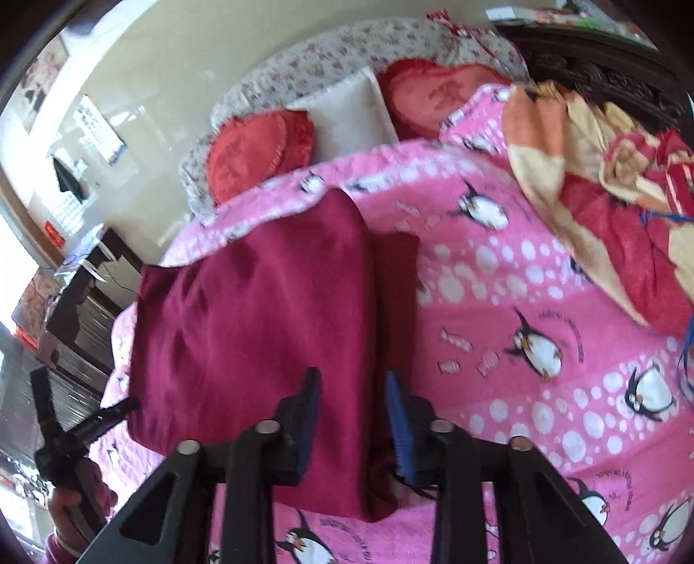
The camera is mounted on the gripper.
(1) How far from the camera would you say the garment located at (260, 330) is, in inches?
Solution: Roughly 8.5 inches
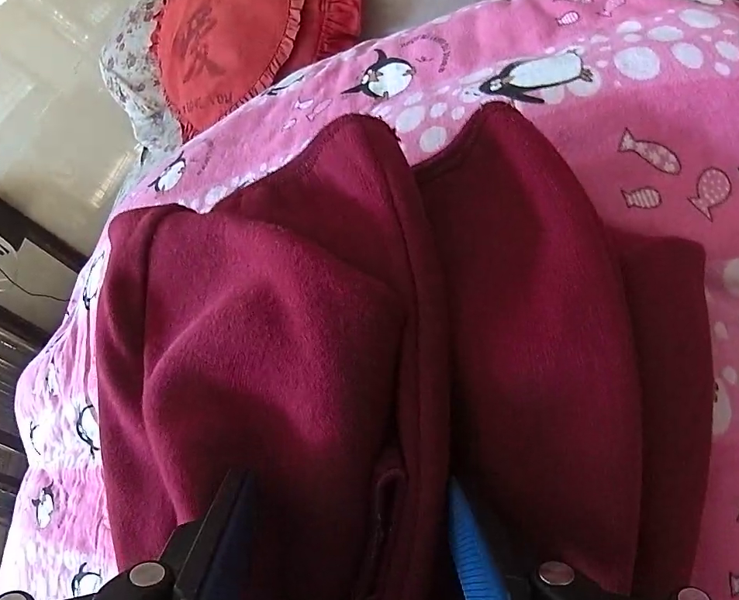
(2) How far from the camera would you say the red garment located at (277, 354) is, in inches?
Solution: Roughly 4.6 inches
